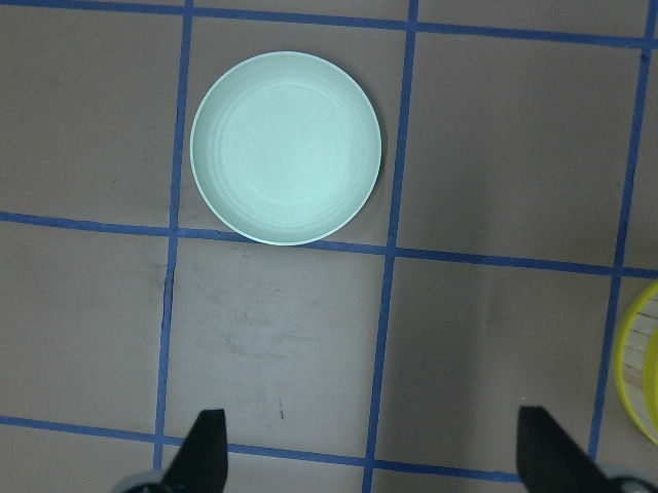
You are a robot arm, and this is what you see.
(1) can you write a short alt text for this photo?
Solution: a pale green plate on a grey surface marked with a grid of blue lines, with dark gripper fingers at the bottom.
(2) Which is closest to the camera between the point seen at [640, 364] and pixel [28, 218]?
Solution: The point seen at [640, 364] is closer.
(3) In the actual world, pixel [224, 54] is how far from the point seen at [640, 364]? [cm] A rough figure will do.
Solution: Approximately 53 cm.
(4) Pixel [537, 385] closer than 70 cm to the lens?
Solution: yes
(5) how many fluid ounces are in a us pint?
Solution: 16 fluid ounces
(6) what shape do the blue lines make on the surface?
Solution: a grid of rectangles
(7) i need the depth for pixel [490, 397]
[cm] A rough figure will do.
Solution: Looks like 52 cm.
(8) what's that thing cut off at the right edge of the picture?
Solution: it's something round with a yellow rim and a whitish part inside, but it's too cut off to say exactly what it is.
